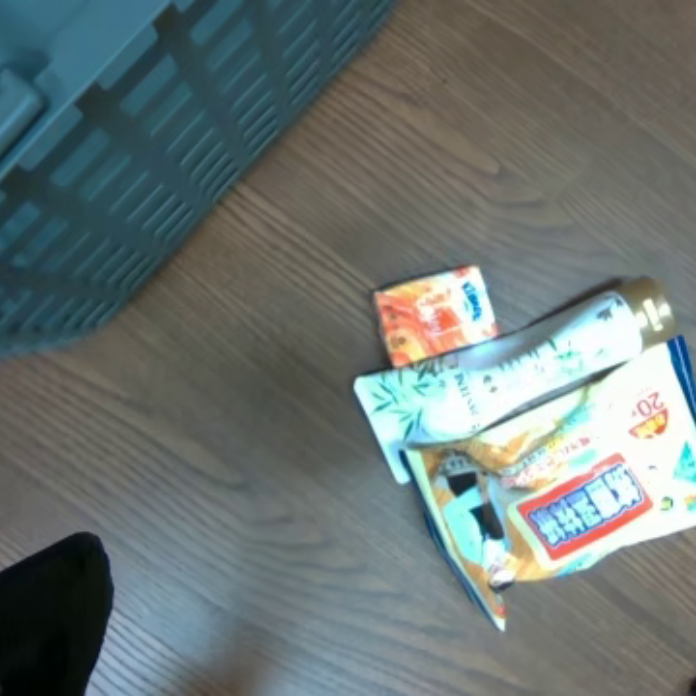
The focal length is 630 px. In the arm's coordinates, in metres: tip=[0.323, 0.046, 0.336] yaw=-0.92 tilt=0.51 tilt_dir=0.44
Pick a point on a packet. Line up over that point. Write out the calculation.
Packet: at (435, 310)
Going straight down, the gripper lands at: (373, 418)
Error right in the image ~ 0.040 m
Error up in the image ~ 0.073 m
Image right, in the arm's axes = (cos(yaw), sin(yaw)) = (cos(-0.92), sin(-0.92)) = (0.606, -0.796)
Image up, in the arm's axes = (-sin(yaw), cos(yaw)) = (0.796, 0.606)
Move = error right * image right + error up * image up = 0.040 * (0.606, -0.796) + 0.073 * (0.796, 0.606) = (0.082, 0.012) m
New position = tip + move = (0.323, 0.046) + (0.082, 0.012) = (0.405, 0.058) m
Distance to move = sqrt(0.082**2 + 0.012**2) = 0.083 m
Lined up before moving (within 0.02 m)? 0.083 >= 0.02, so no
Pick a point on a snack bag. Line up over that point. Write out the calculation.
Snack bag: at (586, 476)
Going straight down, the gripper lands at: (373, 418)
Error right in the image ~ 0.141 m
Error up in the image ~ -0.036 m
Image right, in the arm's axes = (cos(yaw), sin(yaw)) = (cos(-0.92), sin(-0.92)) = (0.606, -0.796)
Image up, in the arm's axes = (-sin(yaw), cos(yaw)) = (0.796, 0.606)
Move = error right * image right + error up * image up = 0.141 * (0.606, -0.796) + (-0.036) * (0.796, 0.606) = (0.057, -0.134) m
New position = tip + move = (0.323, 0.046) + (0.057, -0.134) = (0.380, -0.088) m
Distance to move = sqrt(0.057**2 + (-0.134)**2) = 0.146 m
Lined up before moving (within 0.02 m)? 0.146 >= 0.02, so no
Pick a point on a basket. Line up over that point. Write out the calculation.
Basket: at (39, 128)
Going straight down, the gripper lands at: (373, 418)
Error right in the image ~ -0.110 m
Error up in the image ~ 0.105 m
Image right, in the arm's axes = (cos(yaw), sin(yaw)) = (cos(-0.92), sin(-0.92)) = (0.606, -0.796)
Image up, in the arm's axes = (-sin(yaw), cos(yaw)) = (0.796, 0.606)
Move = error right * image right + error up * image up = -0.110 * (0.606, -0.796) + 0.105 * (0.796, 0.606) = (0.017, 0.151) m
New position = tip + move = (0.323, 0.046) + (0.017, 0.151) = (0.340, 0.197) m
Distance to move = sqrt(0.017**2 + 0.151**2) = 0.152 m
Lined up before moving (within 0.02 m)? 0.152 >= 0.02, so no
